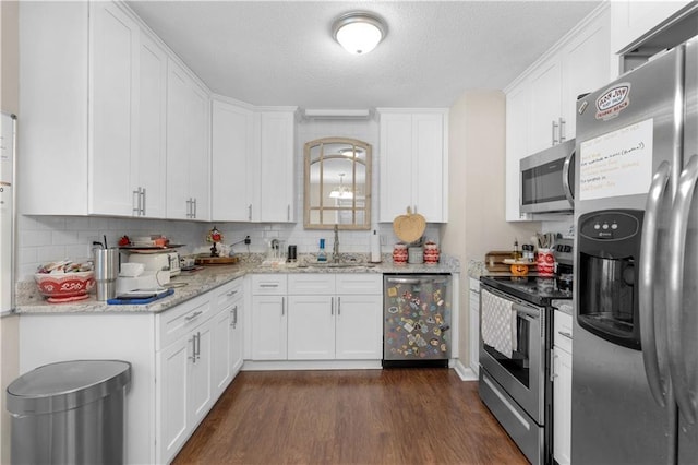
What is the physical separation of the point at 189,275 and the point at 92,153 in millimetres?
1216

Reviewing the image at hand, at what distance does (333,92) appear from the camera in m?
3.10

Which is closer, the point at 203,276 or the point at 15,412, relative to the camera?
the point at 15,412

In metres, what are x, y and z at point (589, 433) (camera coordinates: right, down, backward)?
(0.89, 0.74, -1.24)

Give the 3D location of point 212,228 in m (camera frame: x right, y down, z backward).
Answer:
(-1.53, -0.04, -3.76)

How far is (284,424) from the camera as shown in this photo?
7.45 feet

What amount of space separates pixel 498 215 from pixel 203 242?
307 cm

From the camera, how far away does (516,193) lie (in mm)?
2795

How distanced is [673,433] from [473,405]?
1756 millimetres

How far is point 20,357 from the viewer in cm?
163

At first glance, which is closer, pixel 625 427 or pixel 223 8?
pixel 625 427

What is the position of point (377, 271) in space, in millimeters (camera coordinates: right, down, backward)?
(270, 361, -3129)

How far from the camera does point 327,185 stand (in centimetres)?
378

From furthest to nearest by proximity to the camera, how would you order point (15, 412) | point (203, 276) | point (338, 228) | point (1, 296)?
point (338, 228) > point (203, 276) > point (1, 296) > point (15, 412)

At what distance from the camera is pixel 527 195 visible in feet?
8.14

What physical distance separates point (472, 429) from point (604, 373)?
1338mm

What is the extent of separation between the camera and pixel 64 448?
52.7 inches

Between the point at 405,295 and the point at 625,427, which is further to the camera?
the point at 405,295

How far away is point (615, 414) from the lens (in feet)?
3.66

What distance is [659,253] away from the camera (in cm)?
93

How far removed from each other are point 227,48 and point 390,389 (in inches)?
113

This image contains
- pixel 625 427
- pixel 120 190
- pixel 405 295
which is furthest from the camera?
pixel 405 295

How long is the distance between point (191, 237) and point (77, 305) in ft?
6.26
